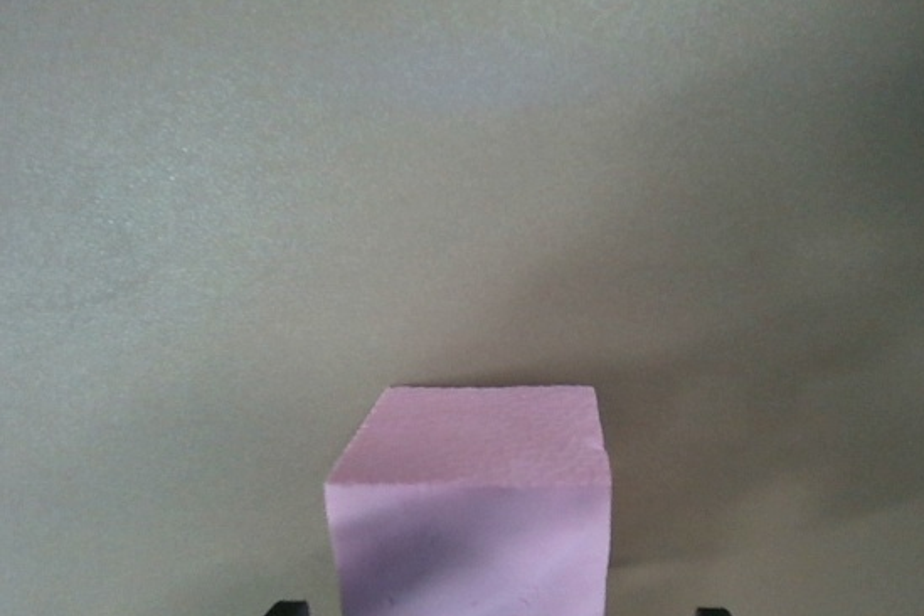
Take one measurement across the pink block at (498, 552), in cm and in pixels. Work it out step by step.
True size ≈ 5.6 cm
Edges: (335, 552), (608, 552)
Size in the image = 608 - 335 = 273 px
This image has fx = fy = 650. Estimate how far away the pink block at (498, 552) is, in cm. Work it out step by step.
Depth = focal length * true size / size in the image = 650 * 5.6 / 273 = 13.3 cm
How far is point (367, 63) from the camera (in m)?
0.157
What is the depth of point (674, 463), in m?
0.192
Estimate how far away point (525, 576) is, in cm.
13.6
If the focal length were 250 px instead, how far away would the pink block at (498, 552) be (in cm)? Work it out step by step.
Depth = focal length * true size / size in the image = 250 * 5.6 / 273 = 5.1 cm
